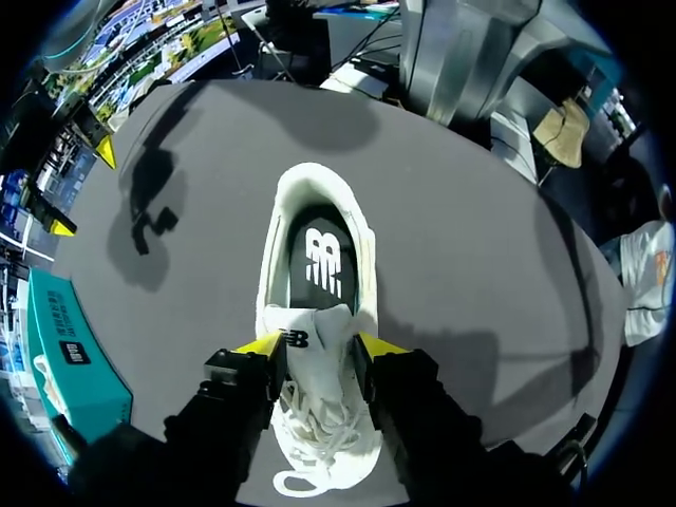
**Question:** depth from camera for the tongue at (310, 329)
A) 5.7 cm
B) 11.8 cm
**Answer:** B

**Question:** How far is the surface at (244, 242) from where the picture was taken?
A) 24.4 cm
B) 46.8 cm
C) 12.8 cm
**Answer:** A

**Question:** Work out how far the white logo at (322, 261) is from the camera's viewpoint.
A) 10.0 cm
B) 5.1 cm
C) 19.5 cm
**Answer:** C

